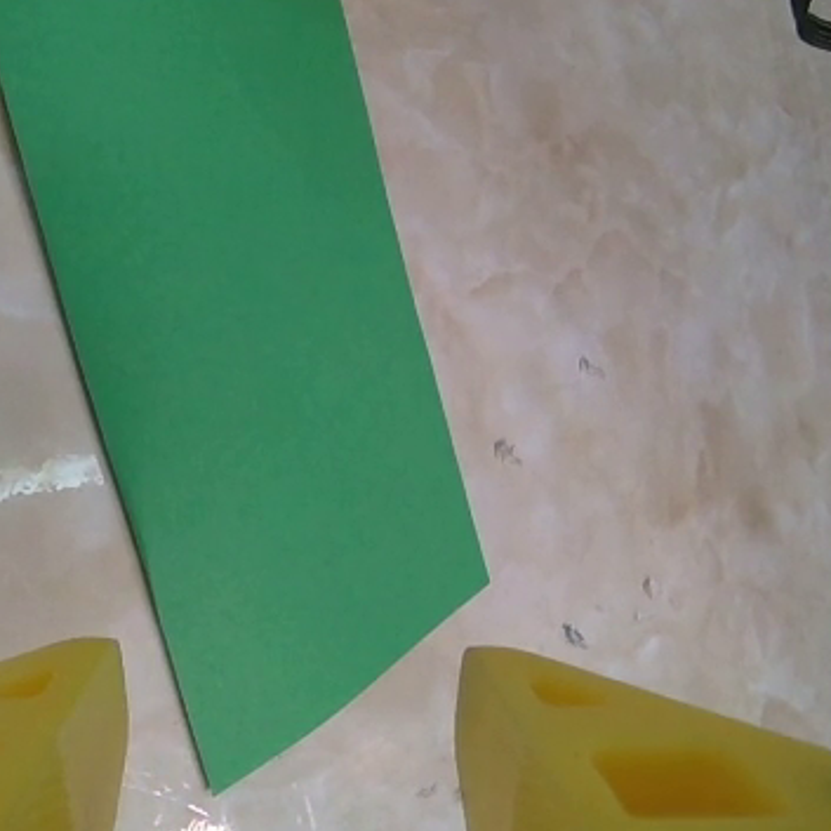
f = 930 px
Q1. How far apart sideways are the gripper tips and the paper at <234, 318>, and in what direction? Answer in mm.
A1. 12 millimeters to the left

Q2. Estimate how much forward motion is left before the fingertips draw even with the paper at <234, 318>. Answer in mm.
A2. 106 millimeters

